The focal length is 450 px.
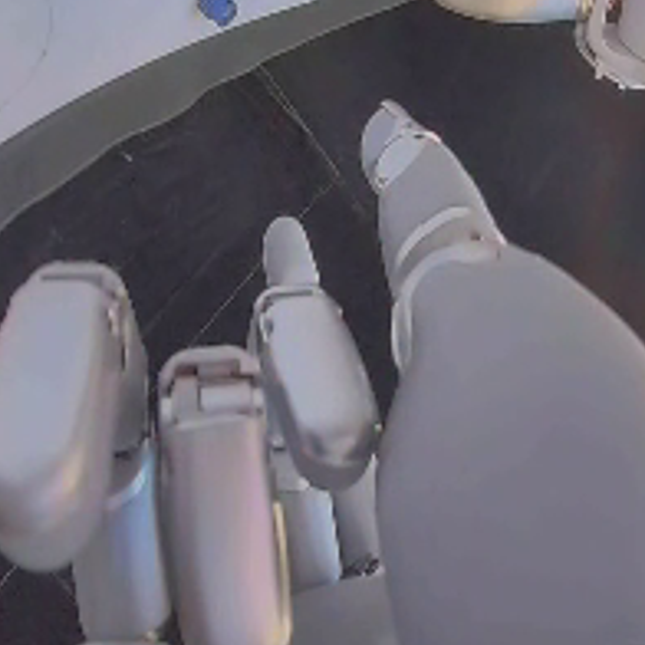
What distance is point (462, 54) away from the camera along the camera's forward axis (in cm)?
84.7

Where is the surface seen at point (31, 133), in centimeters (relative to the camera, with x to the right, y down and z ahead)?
(-17.3, -8.4, 22.5)

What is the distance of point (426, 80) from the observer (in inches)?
35.39

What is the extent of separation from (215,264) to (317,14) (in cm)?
53.5

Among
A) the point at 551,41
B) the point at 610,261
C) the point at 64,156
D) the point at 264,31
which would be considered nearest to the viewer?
the point at 64,156

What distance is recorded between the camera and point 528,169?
3.068 feet

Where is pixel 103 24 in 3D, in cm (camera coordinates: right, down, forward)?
(-12.2, -12.4, 20.7)

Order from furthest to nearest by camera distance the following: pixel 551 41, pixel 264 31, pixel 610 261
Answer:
pixel 610 261
pixel 551 41
pixel 264 31

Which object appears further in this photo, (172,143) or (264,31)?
(172,143)

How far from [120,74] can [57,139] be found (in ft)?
0.168

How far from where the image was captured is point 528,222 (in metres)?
0.997

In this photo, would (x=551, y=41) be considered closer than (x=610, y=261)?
Yes

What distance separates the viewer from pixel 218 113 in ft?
2.902

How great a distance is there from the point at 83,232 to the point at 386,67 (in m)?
0.667

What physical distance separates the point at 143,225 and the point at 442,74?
66.2 cm

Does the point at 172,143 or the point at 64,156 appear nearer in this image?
the point at 64,156

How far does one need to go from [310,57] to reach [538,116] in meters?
0.523

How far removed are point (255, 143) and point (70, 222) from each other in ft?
1.337

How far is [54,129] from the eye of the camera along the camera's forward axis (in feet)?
0.793

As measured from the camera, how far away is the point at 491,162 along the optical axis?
3.127 ft

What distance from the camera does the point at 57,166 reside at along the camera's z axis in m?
0.272

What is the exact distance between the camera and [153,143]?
0.800 m

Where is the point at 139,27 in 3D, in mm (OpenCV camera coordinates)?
(-113, -136, 234)
